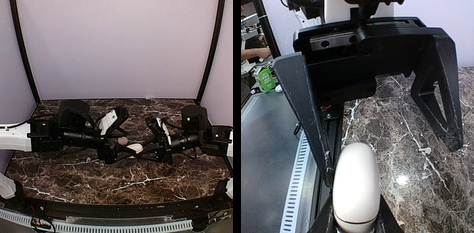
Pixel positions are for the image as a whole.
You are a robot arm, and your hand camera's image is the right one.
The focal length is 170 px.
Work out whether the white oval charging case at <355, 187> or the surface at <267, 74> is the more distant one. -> the surface at <267, 74>
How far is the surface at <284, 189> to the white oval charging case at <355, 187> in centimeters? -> 36.8 cm
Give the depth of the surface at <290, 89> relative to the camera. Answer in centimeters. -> 8.4 cm
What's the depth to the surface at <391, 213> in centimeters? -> 7.0 cm
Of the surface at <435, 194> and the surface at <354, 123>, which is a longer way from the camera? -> the surface at <354, 123>
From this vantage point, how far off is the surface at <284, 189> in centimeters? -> 35.6 cm
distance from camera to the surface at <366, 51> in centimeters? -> 10.6 cm
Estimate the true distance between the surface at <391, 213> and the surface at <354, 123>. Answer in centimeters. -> 43.1 cm
